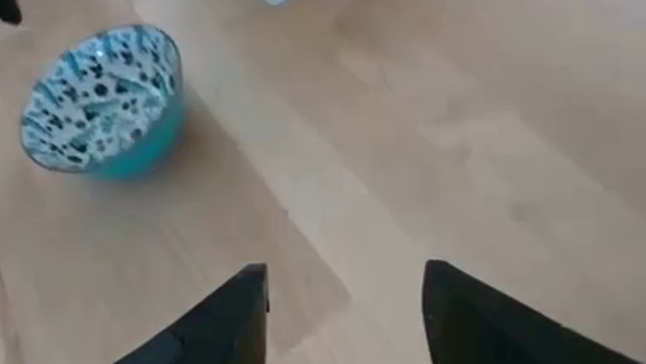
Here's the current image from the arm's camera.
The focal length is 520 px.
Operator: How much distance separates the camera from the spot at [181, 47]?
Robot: approx. 41.6 cm
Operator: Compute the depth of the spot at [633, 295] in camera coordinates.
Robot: approx. 24.4 cm
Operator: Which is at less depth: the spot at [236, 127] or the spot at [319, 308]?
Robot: the spot at [319, 308]
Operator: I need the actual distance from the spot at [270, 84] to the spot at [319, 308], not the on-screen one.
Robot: approx. 17.0 cm
